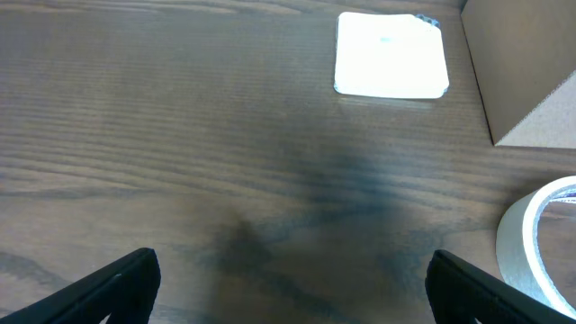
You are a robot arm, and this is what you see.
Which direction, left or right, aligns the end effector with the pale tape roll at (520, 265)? That's right.
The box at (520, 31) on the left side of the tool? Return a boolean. False
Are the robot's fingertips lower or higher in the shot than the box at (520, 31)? The robot's fingertips are lower in the shot.
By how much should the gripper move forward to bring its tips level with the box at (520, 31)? 126 millimetres from the fingertips.
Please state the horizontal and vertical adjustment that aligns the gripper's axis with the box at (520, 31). Go 143 millimetres to the right and 67 millimetres up.
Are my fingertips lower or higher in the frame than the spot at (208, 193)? In the frame, the fingertips appear lower than the spot at (208, 193).
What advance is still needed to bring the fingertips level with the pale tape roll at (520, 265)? 36 millimetres or so.
